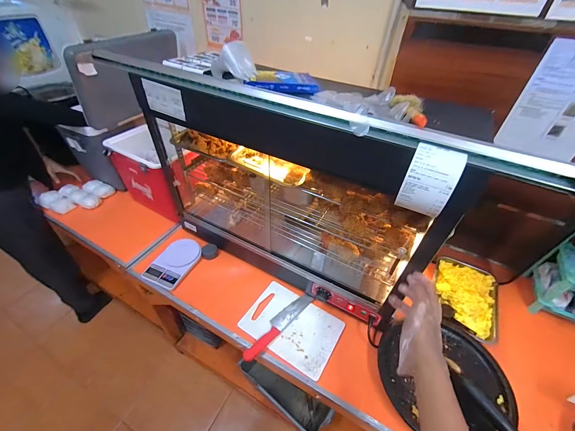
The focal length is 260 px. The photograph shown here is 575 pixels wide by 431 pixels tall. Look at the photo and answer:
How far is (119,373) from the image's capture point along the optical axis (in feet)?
5.589

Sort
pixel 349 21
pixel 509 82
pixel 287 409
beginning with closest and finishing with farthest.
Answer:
pixel 509 82, pixel 349 21, pixel 287 409

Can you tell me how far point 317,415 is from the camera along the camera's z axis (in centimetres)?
120.1

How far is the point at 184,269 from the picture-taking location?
0.994 meters

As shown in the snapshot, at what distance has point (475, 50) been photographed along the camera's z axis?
29.76 inches

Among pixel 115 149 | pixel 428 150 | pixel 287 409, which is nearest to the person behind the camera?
pixel 428 150

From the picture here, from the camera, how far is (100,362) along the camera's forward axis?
167.5 cm

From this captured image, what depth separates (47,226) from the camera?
54.04 inches

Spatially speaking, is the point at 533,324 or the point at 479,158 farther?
the point at 533,324

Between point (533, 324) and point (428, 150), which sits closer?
point (428, 150)

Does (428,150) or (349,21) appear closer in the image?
(428,150)

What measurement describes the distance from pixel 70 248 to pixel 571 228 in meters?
2.321

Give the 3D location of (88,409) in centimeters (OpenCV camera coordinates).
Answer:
(-121.6, 118.5, 159.0)

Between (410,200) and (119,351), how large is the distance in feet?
6.695

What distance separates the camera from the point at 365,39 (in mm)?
905

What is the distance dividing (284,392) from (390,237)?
38.46 inches

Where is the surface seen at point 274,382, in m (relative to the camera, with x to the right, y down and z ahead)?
(-0.066, 0.838, 1.305)

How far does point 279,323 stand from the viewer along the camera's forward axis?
0.870 meters

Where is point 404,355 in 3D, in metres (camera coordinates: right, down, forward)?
(0.208, 0.249, 0.463)

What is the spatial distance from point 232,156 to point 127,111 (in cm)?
72.3

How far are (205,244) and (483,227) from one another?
113.9 centimetres

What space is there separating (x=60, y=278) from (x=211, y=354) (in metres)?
1.038

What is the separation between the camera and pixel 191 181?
1050 mm
